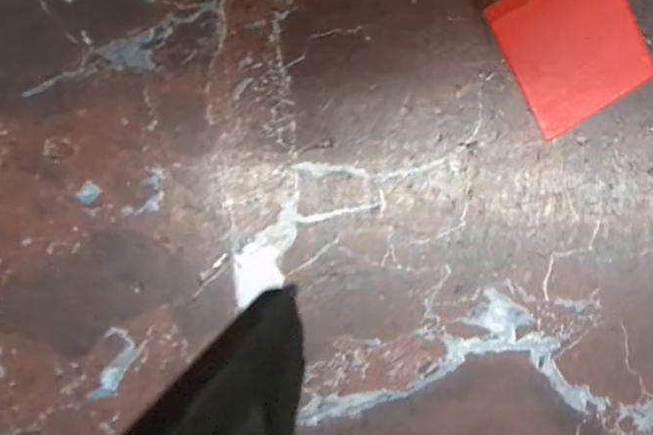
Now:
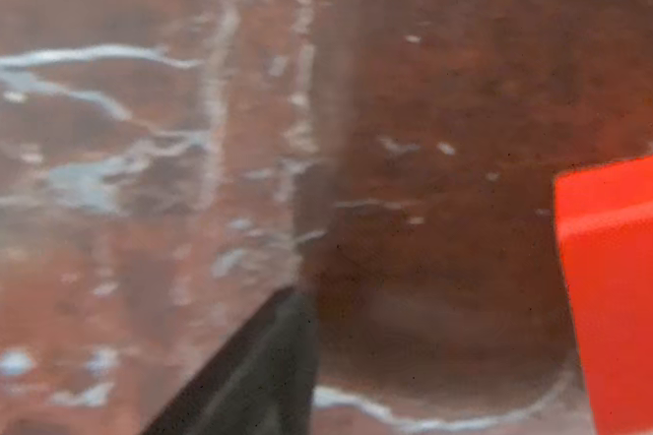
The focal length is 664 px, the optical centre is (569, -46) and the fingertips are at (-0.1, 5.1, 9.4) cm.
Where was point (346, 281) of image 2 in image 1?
[326, 87]
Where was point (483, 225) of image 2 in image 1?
[413, 34]
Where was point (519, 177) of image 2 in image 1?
out of view
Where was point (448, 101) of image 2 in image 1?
out of view
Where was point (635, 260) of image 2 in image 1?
[537, 26]
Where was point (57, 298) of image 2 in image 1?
[117, 138]
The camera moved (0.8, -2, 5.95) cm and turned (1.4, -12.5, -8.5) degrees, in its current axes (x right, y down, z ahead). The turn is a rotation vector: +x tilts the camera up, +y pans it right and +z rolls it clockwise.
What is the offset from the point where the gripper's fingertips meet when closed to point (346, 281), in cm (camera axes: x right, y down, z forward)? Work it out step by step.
Same point in image 1: (326, 87)
Lens distortion: small
Without the rotation = (326, 87) rotated by (-1.4, 12.5, 8.5) degrees = (462, 71)
Shift in y = 71 - 281 = -210 px
Pixels from centre = 71 - (-46) = 117 px
Depth = (focal length * move down - pixels from centre * move ahead) / shift = (664 * (-2) - 117 * 5.95) / (-210) = (-1328 - 696.15) / (-210) = -2024.15 / (-210) = 9.6 cm
Right of the camera: about -3.3 cm
Down from the camera: about 4.5 cm
Offset = (right, down, depth) - fingertips = (-3.3, 4.5, 9.6) - (-0.1, 5.1, 9.4) = (-3.2, -0.6, 0.2) cm
Between the fingers? maybe
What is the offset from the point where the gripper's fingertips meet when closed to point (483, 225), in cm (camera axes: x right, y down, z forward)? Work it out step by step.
Same point in image 1: (413, 34)
Lens distortion: small
Without the rotation = (413, 34) rotated by (-1.4, 12.5, 8.5) degrees = (549, 35)
Shift in y = 35 - 225 = -190 px
Pixels from centre = 35 - (-46) = 81 px
Depth = (focal length * move down - pixels from centre * move ahead) / shift = (664 * (-2) - 81 * 5.95) / (-190) = (-1328 - 481.95) / (-190) = -1809.95 / (-190) = 9.5 cm
Right of the camera: about -1.2 cm
Down from the camera: about 3.6 cm
Offset = (right, down, depth) - fingertips = (-1.2, 3.6, 9.5) - (-0.1, 5.1, 9.4) = (-1.1, -1.5, 0.1) cm
Between the fingers? maybe
